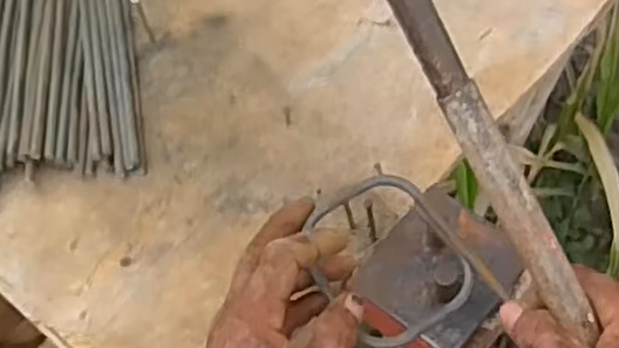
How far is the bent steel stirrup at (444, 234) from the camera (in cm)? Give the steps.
Edge pixels: (332, 194), (442, 321)
True size ≈ 10.0 cm
Apparent size = sqrt((442 - 332)^2 + (321 - 194)^2) = 168 px
Focal length ≈ 760 px
Depth = focal length * true size / apparent size = 760 * 10.0 / 168 = 45.2 cm
